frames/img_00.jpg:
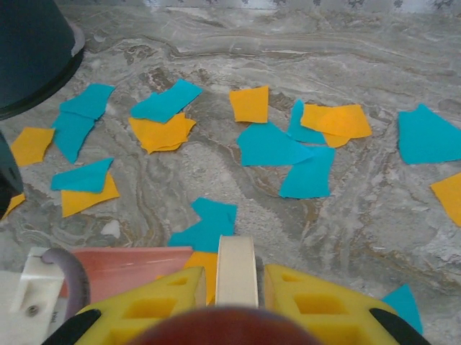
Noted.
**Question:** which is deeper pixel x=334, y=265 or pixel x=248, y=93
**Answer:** pixel x=248, y=93

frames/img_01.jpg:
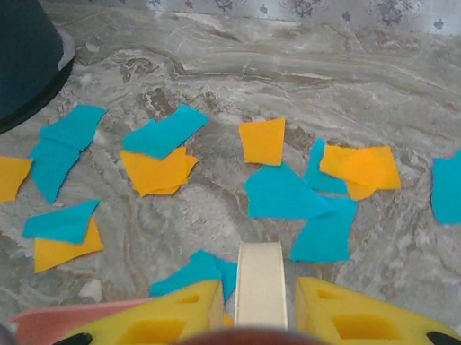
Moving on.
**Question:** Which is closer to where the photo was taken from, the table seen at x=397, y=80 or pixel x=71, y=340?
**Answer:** pixel x=71, y=340

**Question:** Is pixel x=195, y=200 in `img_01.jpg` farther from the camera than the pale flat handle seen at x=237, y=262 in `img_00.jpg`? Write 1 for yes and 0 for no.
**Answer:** 1

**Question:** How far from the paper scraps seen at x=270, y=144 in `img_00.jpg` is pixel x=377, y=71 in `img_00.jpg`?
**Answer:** 180 mm

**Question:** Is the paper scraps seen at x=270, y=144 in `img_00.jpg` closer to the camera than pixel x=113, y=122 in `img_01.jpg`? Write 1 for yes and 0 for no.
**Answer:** 1

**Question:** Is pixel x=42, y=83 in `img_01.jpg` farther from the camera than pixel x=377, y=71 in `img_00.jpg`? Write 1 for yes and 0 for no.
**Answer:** 1

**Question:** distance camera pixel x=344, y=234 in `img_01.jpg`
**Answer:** 304 mm

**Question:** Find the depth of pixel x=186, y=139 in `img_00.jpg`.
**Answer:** 335 mm

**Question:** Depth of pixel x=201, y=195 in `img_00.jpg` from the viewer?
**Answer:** 294 mm

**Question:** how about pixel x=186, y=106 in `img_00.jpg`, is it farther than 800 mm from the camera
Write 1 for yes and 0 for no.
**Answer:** 0

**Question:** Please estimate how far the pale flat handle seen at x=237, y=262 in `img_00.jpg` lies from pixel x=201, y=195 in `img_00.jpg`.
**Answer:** 197 mm

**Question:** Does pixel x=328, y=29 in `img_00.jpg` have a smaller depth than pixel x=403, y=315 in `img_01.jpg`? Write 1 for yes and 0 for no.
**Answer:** 0

